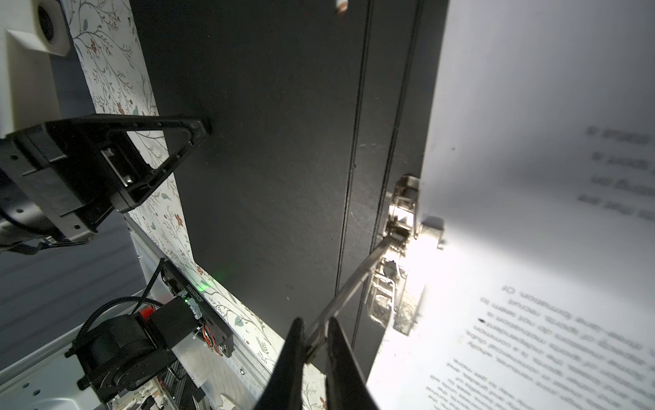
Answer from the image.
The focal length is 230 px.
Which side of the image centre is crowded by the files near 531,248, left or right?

right

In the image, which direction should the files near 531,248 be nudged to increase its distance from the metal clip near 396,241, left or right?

right

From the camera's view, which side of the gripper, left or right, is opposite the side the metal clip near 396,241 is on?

left

